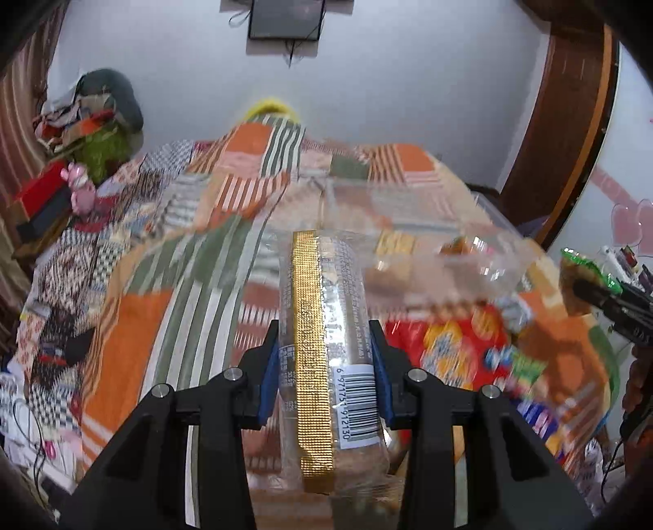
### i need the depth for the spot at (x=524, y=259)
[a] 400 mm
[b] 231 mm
b

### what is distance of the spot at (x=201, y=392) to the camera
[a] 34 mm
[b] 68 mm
b

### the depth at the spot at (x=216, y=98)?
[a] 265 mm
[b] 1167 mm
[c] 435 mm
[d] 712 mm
b

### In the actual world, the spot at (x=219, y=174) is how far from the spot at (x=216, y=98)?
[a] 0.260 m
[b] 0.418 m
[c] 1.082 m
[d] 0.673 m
c

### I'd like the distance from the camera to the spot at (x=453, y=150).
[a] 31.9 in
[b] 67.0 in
b

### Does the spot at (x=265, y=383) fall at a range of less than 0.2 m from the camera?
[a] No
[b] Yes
b

